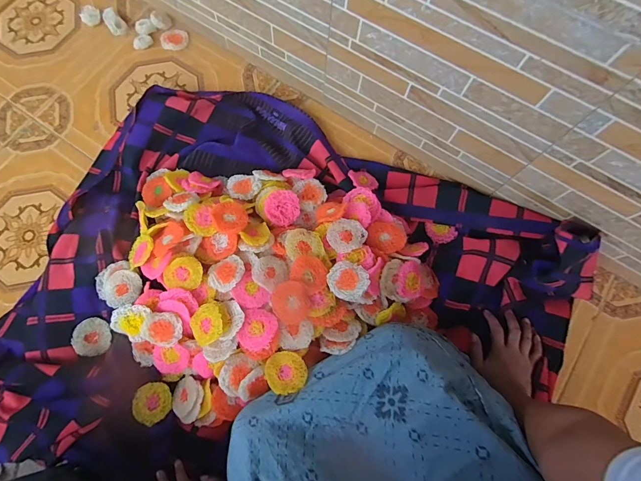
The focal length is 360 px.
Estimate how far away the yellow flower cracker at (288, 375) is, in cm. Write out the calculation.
Opposite edges: (264, 373), (308, 373)
Actual size: about 7.1 cm
Size in pixels = 308 - 264 = 44 px
Distance = focal length * actual size / size in pixels = 360 * 7.1 / 44 = 58.1 cm
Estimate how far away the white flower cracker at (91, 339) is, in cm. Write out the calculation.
Opposite edges: (70, 339), (112, 339)
Actual size: about 7.5 cm
Size in pixels = 112 - 70 = 42 px
Distance = focal length * actual size / size in pixels = 360 * 7.5 / 42 = 64.3 cm
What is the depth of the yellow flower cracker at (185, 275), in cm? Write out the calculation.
Opposite edges: (162, 273), (203, 273)
Actual size: about 7.0 cm
Size in pixels = 203 - 162 = 41 px
Distance = focal length * actual size / size in pixels = 360 * 7.0 / 41 = 61.5 cm
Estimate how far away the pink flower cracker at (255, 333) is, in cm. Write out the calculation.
Opposite edges: (257, 308), (257, 352)
Actual size: about 7.0 cm
Size in pixels = 352 - 308 = 44 px
Distance = focal length * actual size / size in pixels = 360 * 7.0 / 44 = 57.3 cm
